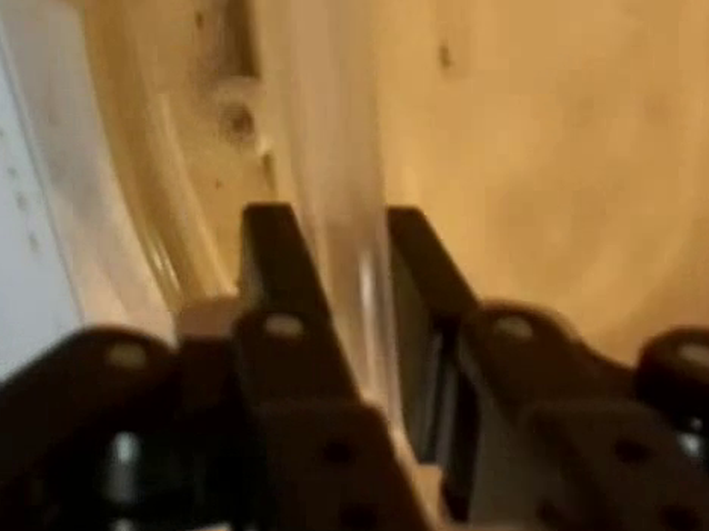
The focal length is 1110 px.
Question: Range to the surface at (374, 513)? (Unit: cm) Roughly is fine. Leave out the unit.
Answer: 9

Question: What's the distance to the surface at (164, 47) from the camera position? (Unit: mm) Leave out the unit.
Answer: 187

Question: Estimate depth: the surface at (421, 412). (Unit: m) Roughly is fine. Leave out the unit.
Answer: 0.15

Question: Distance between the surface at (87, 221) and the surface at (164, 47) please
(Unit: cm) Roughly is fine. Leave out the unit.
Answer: 3

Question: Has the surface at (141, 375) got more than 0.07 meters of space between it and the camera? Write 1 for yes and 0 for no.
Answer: 1

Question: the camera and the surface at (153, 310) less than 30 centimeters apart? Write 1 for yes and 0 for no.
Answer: 1

